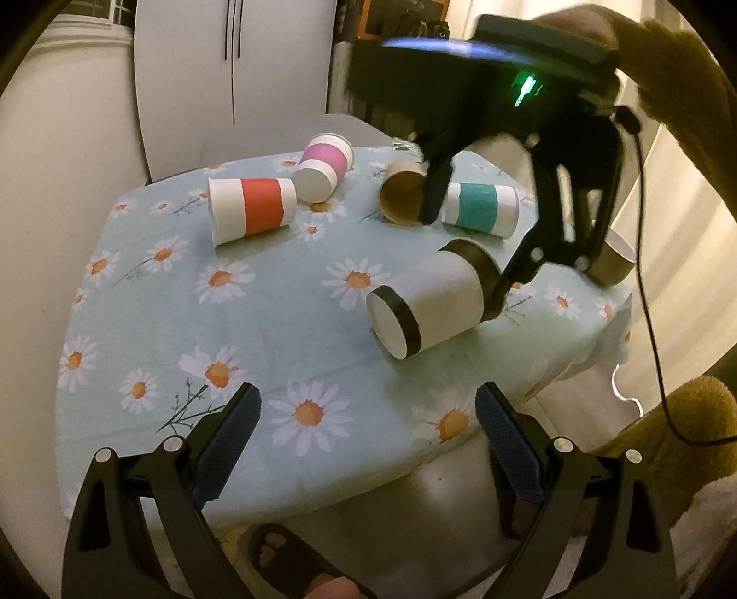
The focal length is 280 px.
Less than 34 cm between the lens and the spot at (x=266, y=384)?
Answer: Yes
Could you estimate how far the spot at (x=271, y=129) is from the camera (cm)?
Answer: The camera is 65.8 cm from the spot at (x=271, y=129).
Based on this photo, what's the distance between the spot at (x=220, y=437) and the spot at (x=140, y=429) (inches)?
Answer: It comes to 5.8 in.
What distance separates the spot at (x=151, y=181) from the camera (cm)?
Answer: 107.4 cm.
